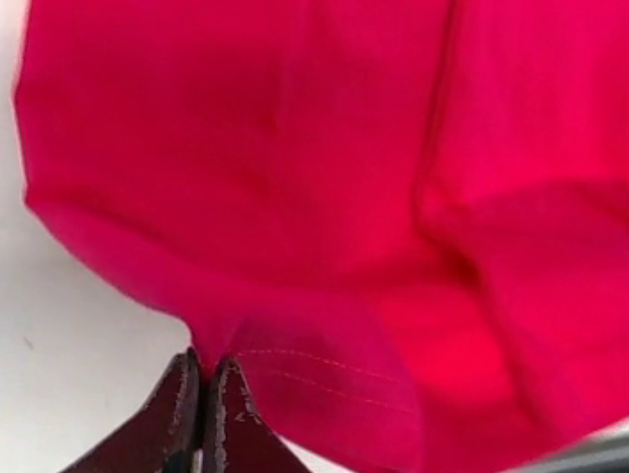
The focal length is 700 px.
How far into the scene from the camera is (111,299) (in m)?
0.22

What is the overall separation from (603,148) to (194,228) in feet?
0.59

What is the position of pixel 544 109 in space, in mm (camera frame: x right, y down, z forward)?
(87, -48, 282)

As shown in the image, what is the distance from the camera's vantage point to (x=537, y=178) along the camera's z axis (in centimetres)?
29.2

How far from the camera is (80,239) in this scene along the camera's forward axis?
20.3cm

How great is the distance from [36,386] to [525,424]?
0.18 m

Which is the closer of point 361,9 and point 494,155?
point 361,9

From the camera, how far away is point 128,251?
20.8 cm

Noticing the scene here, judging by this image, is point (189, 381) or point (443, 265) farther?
point (443, 265)

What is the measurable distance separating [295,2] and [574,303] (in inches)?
5.75

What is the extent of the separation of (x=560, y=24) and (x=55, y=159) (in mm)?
189

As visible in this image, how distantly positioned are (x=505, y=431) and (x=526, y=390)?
0.02m

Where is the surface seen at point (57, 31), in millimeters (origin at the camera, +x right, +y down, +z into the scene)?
(-69, -55, 185)

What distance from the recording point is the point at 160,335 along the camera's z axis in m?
0.24

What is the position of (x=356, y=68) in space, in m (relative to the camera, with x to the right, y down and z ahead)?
(0.013, -0.055, 0.237)

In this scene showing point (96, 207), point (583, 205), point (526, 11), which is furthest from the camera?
point (583, 205)

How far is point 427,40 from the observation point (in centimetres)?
24.8

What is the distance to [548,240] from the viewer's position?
0.28 m

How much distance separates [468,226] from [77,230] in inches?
5.86

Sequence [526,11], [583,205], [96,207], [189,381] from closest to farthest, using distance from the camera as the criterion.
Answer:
[189,381]
[96,207]
[526,11]
[583,205]

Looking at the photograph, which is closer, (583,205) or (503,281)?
(503,281)

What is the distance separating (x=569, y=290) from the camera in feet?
0.87

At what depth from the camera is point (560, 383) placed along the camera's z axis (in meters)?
0.27
